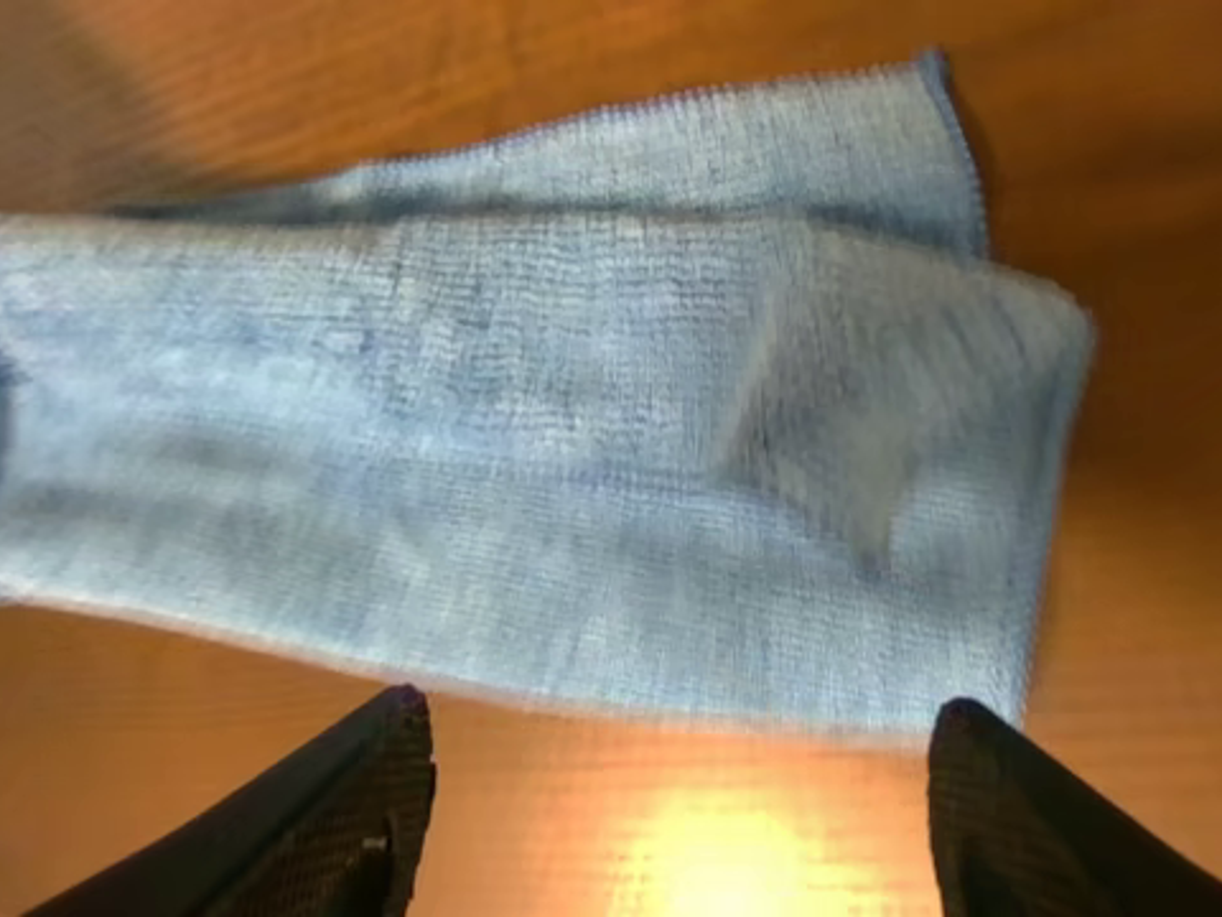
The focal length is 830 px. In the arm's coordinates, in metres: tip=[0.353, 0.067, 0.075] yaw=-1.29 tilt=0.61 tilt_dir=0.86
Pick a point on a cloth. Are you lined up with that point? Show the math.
Cloth: pixel (558, 416)
Going straight down, the gripper lands at: (822, 649)
Offset right in the image ≈ -0.061 m
Offset up in the image ≈ 0.051 m
Image right, in the arm's axes = (cos(yaw), sin(yaw)) = (cos(-1.29), sin(-1.29)) = (0.277, -0.961)
Image up, in the arm's axes = (-sin(yaw), cos(yaw)) = (0.961, 0.277)
Move = offset right × image right + offset up × image up = -0.061 × (0.277, -0.961) + 0.051 × (0.961, 0.277) = (0.032, 0.073) m
New position = tip + move = (0.353, 0.067) + (0.032, 0.073) = (0.385, 0.140) m
Distance to move = √(0.032² + 0.073²) = 0.080 m
Lined up (within 0.02 m)? 0.080 ≥ 0.02, so no
